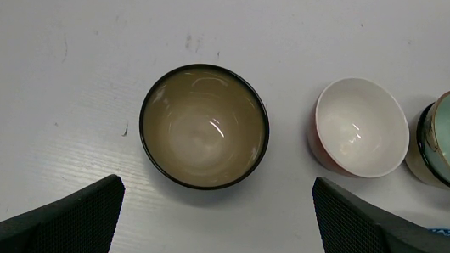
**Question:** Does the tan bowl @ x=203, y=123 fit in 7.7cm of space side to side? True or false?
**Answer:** False

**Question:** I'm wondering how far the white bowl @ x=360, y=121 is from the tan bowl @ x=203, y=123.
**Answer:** About 19.6cm

